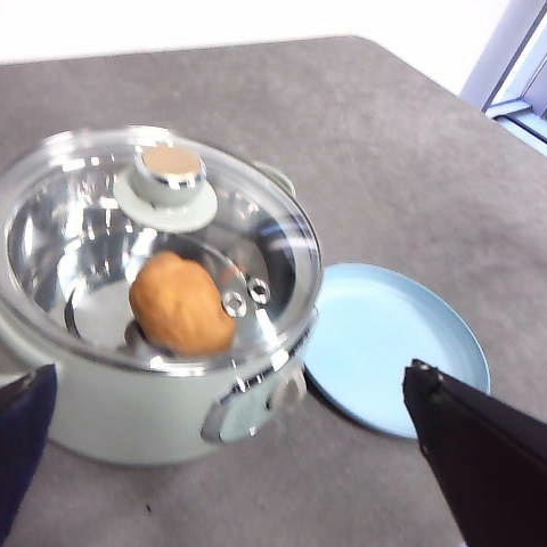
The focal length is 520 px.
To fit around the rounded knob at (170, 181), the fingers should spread 4.3 centimeters.
